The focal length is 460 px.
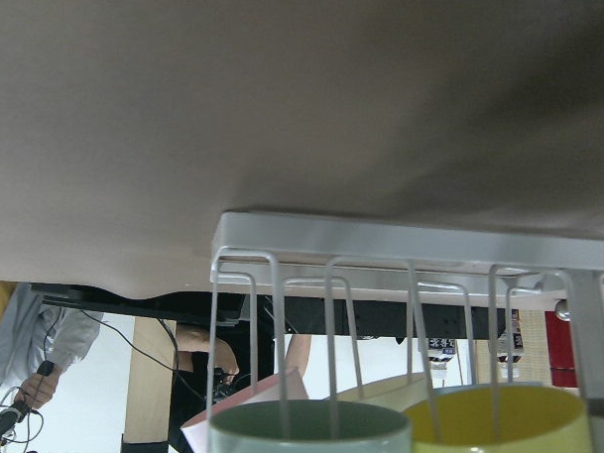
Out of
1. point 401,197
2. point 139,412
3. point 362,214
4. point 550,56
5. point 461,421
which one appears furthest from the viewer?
point 139,412

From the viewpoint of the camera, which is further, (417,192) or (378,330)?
(378,330)

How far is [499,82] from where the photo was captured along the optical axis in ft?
0.283

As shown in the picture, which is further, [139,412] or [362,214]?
[139,412]

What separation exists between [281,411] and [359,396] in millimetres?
86

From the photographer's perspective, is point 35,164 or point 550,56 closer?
point 550,56

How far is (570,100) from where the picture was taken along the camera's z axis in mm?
92

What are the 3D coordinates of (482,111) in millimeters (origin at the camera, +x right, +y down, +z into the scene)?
(38, -24, 97)

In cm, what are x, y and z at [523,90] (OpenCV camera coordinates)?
(4.2, -2.6, 8.9)

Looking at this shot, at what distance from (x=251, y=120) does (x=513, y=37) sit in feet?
0.178

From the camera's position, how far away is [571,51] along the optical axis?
76 millimetres

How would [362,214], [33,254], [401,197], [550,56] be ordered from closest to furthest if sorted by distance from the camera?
[550,56] < [401,197] < [362,214] < [33,254]

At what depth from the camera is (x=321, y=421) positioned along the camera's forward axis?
0.653ft

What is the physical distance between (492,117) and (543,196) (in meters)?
0.068

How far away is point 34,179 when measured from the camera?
0.489 feet

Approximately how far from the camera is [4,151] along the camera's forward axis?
12.5 cm

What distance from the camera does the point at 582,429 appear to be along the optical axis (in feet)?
0.544

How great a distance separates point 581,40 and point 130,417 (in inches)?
45.26

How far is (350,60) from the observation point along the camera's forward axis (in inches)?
3.17

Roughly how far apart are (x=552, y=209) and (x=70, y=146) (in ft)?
0.524

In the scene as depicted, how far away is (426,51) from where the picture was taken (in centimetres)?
7.7

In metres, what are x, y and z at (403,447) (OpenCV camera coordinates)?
(0.034, 0.075, 0.156)
